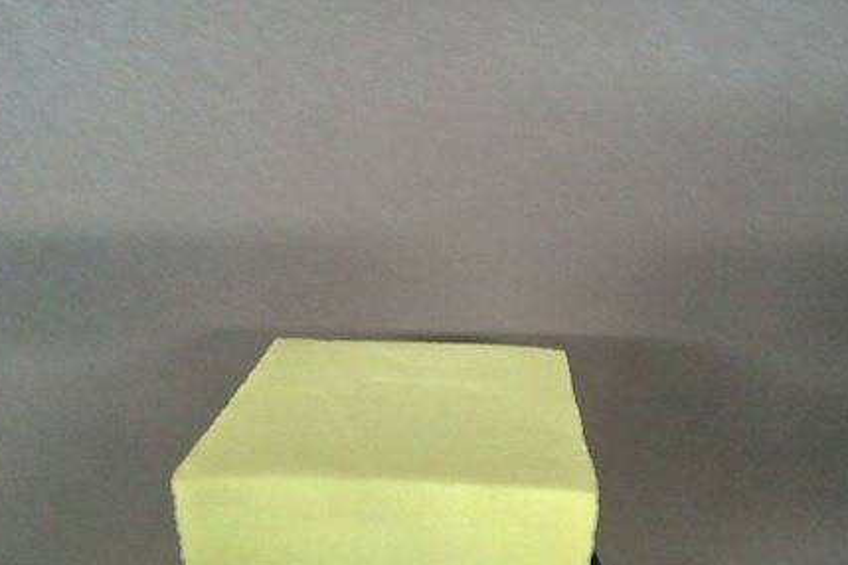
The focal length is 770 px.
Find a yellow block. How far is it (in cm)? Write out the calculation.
Pixel: (390, 498)
Edges: (182, 547), (592, 547)
Size in pixels = 592 − 182 = 410 px
True size ≈ 6.2 cm
Depth = focal length × true size ÷ size in pixels = 770 × 6.2 ÷ 410 = 11.6 cm
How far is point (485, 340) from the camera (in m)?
0.22
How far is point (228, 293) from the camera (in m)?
0.22
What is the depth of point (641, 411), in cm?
22.0
